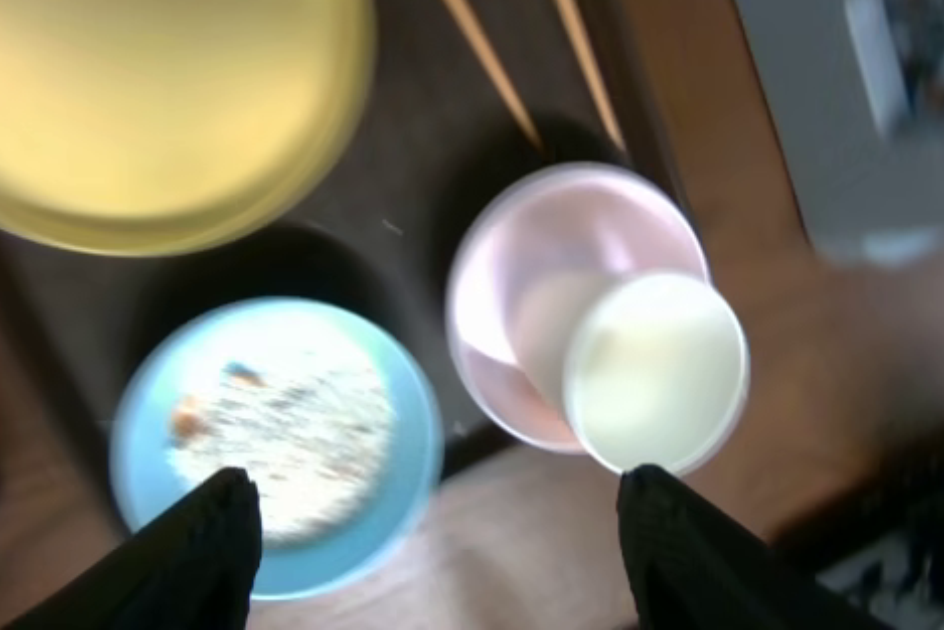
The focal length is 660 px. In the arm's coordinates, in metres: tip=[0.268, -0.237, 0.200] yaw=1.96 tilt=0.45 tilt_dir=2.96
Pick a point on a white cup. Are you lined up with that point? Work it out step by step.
White cup: at (659, 357)
Going straight down, the gripper lands at: (319, 318)
Gap right in the image ≈ 0.124 m
Gap up in the image ≈ -0.011 m
Image right, in the arm's axes = (cos(yaw), sin(yaw)) = (cos(1.96), sin(1.96)) = (-0.379, 0.925)
Image up, in the arm's axes = (-sin(yaw), cos(yaw)) = (-0.925, -0.379)
Move = gap right × image right + gap up × image up = 0.124 × (-0.379, 0.925) + (-0.011) × (-0.925, -0.379) = (-0.037, 0.119) m
Goal = tip + move = (0.268, -0.237) + (-0.037, 0.119) = (0.231, -0.118) m
Length of the move = √((-0.037)² + 0.119²) = 0.125 m
Lined up (within 0.02 m)? 0.125 ≥ 0.02, so no
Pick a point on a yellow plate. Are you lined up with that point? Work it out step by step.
Yellow plate: at (103, 55)
Going straight down, the gripper lands at: (319, 318)
Gap right in the image ≈ -0.083 m
Gap up in the image ≈ 0.105 m
Image right, in the arm's axes = (cos(yaw), sin(yaw)) = (cos(1.96), sin(1.96)) = (-0.379, 0.925)
Image up, in the arm's axes = (-sin(yaw), cos(yaw)) = (-0.925, -0.379)
Move = gap right × image right + gap up × image up = -0.083 × (-0.379, 0.925) + 0.105 × (-0.925, -0.379) = (-0.066, -0.117) m
Goal = tip + move = (0.268, -0.237) + (-0.066, -0.117) = (0.202, -0.354) m
Length of the move = √((-0.066)² + (-0.117)²) = 0.134 m
Lined up (within 0.02 m)? 0.134 ≥ 0.02, so no
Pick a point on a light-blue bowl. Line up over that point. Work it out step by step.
Light-blue bowl: at (319, 566)
Going straight down, the gripper lands at: (319, 318)
Gap right in the image ≈ -0.002 m
Gap up in the image ≈ -0.102 m
Image right, in the arm's axes = (cos(yaw), sin(yaw)) = (cos(1.96), sin(1.96)) = (-0.379, 0.925)
Image up, in the arm's axes = (-sin(yaw), cos(yaw)) = (-0.925, -0.379)
Move = gap right × image right + gap up × image up = -0.002 × (-0.379, 0.925) + (-0.102) × (-0.925, -0.379) = (0.095, 0.037) m
Goal = tip + move = (0.268, -0.237) + (0.095, 0.037) = (0.363, -0.200) m
Length of the move = √(0.095² + 0.037²) = 0.102 m
Lined up before the move (within 0.02 m)? 0.102 ≥ 0.02, so no
